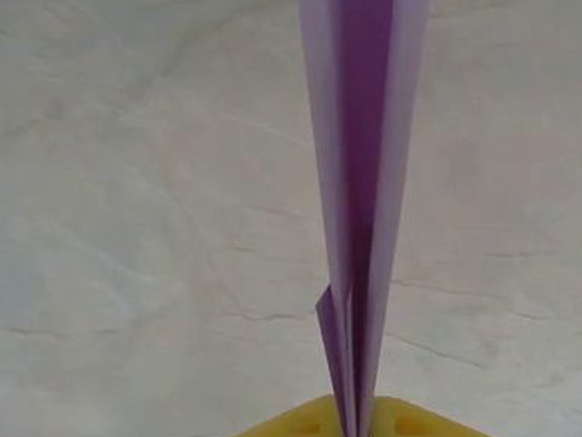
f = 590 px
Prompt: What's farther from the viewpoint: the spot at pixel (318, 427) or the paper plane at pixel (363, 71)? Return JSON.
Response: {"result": "paper plane at pixel (363, 71)"}

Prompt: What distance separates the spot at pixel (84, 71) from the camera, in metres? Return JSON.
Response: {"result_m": 0.244}

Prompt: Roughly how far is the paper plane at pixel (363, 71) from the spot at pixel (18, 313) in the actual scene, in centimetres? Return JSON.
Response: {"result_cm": 17.5}

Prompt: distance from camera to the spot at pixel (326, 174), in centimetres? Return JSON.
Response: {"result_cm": 22.4}

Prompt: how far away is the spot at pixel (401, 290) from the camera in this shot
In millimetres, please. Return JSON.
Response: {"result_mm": 220}

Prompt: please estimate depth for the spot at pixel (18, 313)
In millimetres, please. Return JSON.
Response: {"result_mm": 260}

